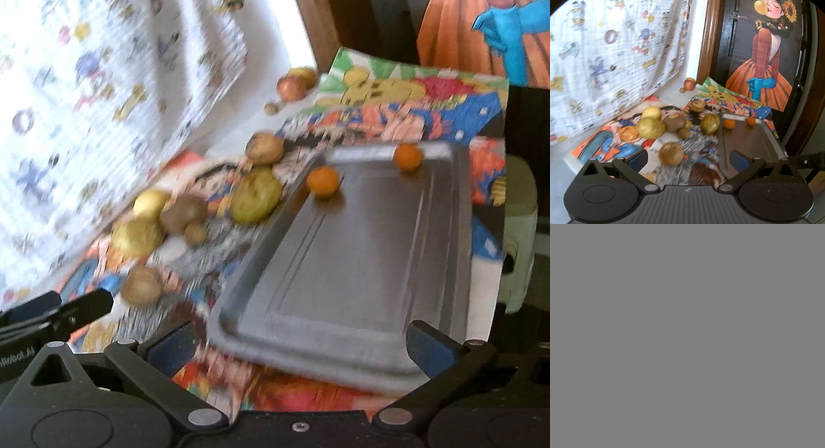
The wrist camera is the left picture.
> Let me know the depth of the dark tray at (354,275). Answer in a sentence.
That's 27.1 cm.
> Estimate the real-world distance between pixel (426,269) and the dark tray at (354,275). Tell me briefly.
Looks like 6.3 cm.
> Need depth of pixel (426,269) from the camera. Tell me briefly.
About 24.4 cm.
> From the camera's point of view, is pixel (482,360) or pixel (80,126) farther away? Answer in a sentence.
That would be pixel (80,126).
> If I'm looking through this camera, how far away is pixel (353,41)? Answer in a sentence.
It's about 67.1 cm away.
